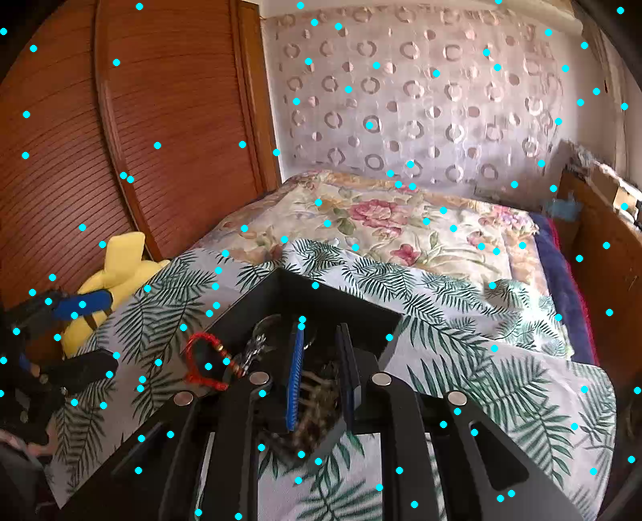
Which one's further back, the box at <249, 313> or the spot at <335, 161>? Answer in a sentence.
The spot at <335, 161>, it's more distant.
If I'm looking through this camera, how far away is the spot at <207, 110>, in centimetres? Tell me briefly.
82.0 cm, roughly.
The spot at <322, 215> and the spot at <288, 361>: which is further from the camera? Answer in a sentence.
The spot at <322, 215> is farther.
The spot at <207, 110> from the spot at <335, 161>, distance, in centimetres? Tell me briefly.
Just about 133.2 cm.
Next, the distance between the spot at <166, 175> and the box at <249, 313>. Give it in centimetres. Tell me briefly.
Approximately 85.6 cm.
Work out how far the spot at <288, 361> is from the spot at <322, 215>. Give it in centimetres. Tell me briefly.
Straight line: 96.3 cm.
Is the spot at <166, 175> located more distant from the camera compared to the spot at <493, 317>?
yes
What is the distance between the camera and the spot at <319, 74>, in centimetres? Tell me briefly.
151.9 cm from the camera.
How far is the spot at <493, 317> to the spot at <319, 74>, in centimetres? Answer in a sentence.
I get 201.2 cm.
